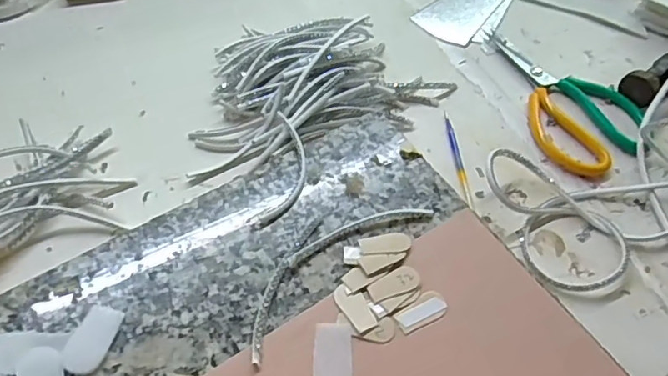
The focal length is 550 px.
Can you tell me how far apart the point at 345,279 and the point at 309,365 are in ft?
0.21

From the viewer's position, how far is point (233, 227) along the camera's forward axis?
408mm

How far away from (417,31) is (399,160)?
0.621ft

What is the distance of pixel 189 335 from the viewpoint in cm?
36.3

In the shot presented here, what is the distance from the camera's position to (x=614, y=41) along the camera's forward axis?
58.8 cm

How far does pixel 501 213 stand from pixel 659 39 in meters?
0.32

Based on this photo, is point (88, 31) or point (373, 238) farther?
point (88, 31)

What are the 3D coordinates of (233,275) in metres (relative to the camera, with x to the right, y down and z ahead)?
(-0.070, 0.061, 0.388)

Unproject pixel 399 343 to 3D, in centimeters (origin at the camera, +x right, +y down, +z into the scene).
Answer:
(4.3, 10.3, 36.8)

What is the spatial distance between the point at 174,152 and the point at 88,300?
0.491 ft

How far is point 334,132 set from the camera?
1.522ft

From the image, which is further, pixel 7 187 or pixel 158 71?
pixel 158 71

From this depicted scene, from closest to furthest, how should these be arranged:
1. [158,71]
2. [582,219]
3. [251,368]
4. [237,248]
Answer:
[251,368], [237,248], [582,219], [158,71]

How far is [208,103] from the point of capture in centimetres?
50.3

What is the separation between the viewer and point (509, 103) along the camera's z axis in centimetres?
52.8

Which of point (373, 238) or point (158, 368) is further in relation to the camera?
point (373, 238)

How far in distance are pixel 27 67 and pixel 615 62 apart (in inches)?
23.05

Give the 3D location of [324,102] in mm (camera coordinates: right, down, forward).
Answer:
(-8, -76, 486)

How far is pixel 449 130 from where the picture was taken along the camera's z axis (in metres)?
0.50

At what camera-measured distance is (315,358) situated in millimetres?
356

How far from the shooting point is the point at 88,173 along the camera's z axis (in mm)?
441

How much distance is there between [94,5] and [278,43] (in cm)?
21.5

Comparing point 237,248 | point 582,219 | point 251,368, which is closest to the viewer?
point 251,368
